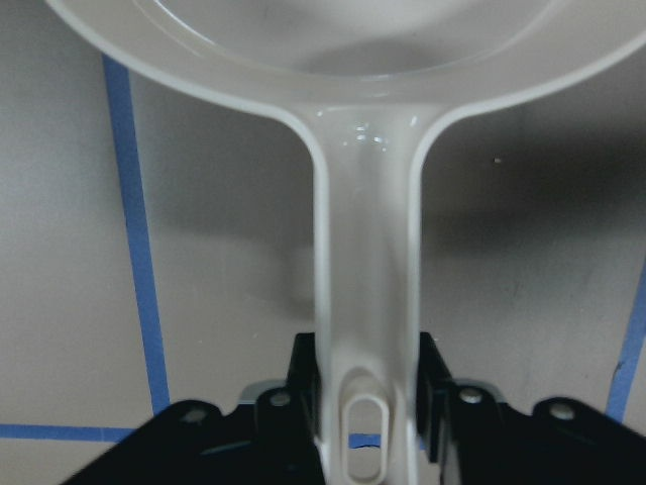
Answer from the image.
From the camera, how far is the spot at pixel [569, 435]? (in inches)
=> 3.9
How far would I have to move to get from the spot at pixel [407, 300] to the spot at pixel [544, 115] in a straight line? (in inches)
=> 4.1
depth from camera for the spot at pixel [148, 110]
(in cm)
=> 19.6
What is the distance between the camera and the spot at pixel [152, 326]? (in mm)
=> 231
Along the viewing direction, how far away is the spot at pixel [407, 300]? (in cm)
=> 15.2
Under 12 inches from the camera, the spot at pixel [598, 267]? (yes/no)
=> yes
